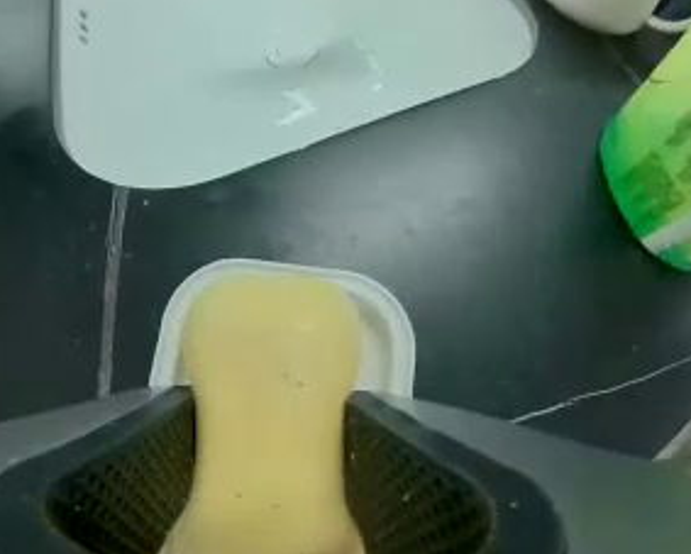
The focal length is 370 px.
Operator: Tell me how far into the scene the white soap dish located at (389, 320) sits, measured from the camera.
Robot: 15.1 centimeters.
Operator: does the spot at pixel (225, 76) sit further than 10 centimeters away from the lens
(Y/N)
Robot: Y.
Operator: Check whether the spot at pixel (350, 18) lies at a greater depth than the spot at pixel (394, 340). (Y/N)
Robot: Y.
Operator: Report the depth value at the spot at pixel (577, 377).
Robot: 15.5 centimeters.
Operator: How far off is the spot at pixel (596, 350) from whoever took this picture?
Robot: 15.9 centimeters.
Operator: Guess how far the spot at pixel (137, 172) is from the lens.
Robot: 15.5 centimeters.
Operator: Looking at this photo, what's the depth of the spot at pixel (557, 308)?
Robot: 16.2 centimeters.
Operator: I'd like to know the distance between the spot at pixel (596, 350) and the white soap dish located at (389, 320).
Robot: 9.8 centimeters.
